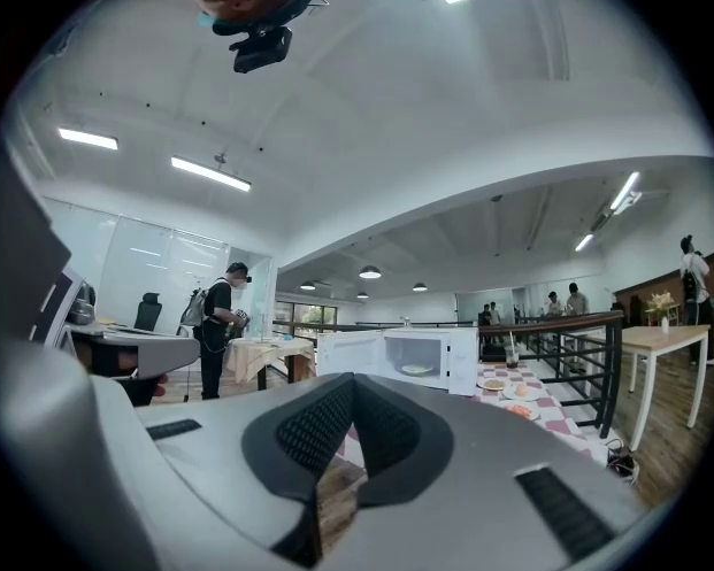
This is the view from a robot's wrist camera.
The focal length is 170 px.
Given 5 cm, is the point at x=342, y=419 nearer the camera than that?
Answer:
Nope
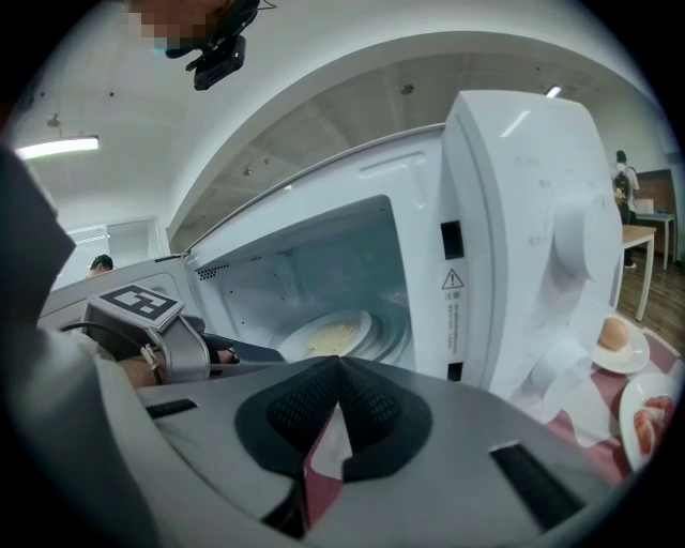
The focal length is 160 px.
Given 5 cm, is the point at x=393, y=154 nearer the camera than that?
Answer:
Nope
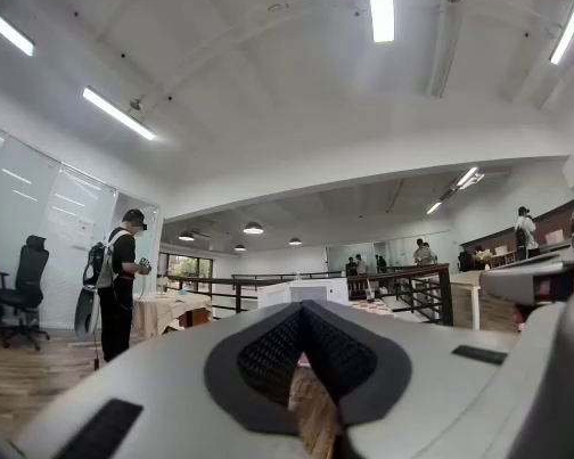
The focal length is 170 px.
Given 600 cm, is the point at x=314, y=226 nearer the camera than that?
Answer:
Yep
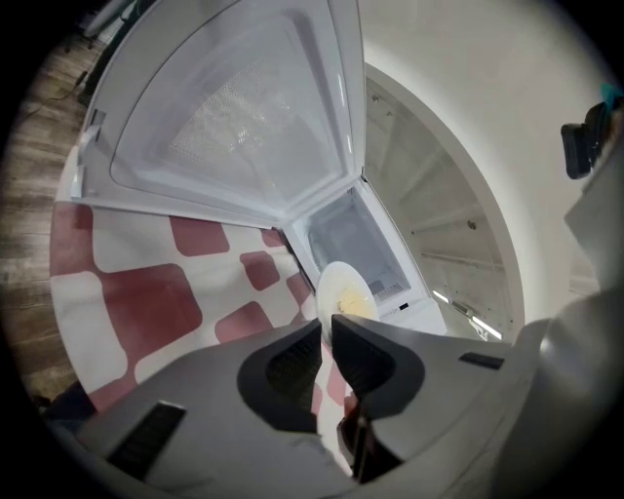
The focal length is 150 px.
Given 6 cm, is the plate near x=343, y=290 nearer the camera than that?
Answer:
Nope
